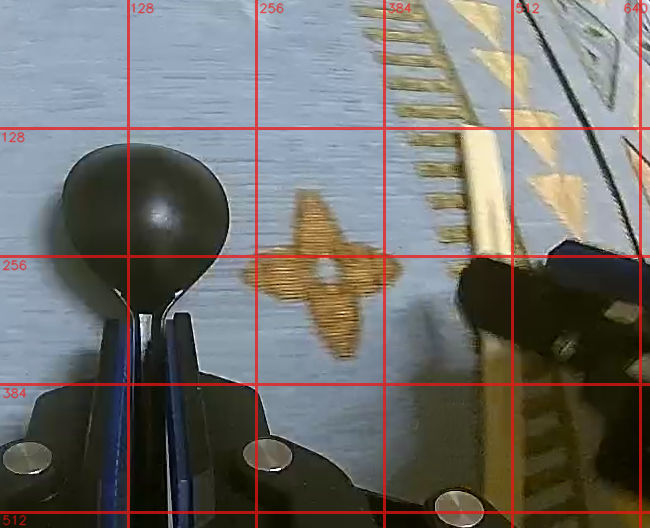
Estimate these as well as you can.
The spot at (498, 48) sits nine inches from the camera.
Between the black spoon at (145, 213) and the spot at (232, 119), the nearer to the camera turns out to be the black spoon at (145, 213).
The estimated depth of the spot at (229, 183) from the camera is six inches.
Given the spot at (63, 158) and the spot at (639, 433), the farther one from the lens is the spot at (63, 158).
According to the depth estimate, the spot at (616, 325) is four inches from the camera.
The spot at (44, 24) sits six inches from the camera.
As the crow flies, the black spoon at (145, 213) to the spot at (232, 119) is two inches.
